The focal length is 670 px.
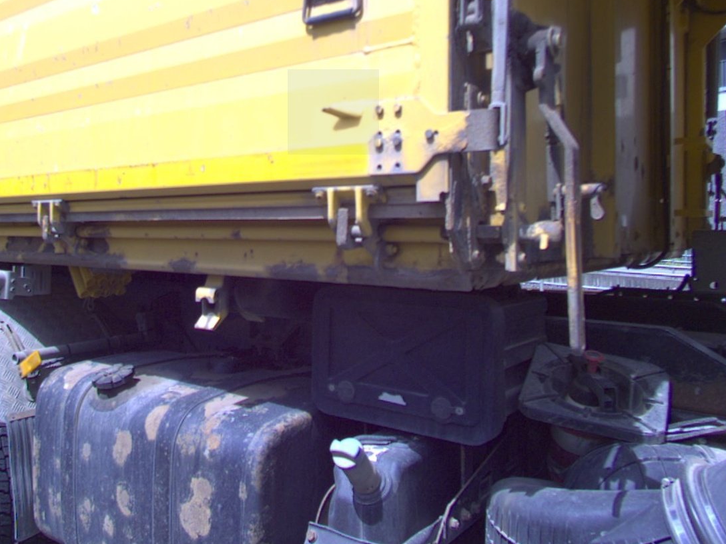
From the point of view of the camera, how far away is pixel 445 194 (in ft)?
3.98

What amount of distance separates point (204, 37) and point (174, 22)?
0.10m

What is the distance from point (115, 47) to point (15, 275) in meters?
1.25

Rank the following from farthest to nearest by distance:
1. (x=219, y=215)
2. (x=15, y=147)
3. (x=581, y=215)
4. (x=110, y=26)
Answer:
(x=15, y=147) > (x=110, y=26) > (x=219, y=215) > (x=581, y=215)

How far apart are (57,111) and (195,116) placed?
432 mm

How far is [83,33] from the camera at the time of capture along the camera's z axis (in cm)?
178

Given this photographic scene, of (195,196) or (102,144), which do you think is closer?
(195,196)

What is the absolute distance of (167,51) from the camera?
175 centimetres

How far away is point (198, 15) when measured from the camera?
1406 mm

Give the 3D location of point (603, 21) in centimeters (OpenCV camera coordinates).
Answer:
(43, -45, 129)

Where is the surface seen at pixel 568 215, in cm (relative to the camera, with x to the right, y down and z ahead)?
(37, -11, 131)

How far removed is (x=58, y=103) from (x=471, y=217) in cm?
125

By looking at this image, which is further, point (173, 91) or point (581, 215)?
point (173, 91)

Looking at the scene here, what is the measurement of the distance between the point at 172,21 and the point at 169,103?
22 centimetres

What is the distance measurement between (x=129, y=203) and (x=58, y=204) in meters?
0.45

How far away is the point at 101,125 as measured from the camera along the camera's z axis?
1.78 metres

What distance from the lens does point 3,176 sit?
199 cm

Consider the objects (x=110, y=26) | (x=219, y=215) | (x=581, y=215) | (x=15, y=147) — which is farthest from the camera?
(x=15, y=147)

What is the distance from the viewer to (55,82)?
73.1 inches

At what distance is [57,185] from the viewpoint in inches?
74.5

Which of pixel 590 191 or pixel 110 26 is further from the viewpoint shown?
pixel 110 26

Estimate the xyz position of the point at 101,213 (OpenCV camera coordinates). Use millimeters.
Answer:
(-624, -134, 1508)

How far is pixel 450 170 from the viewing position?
1143mm
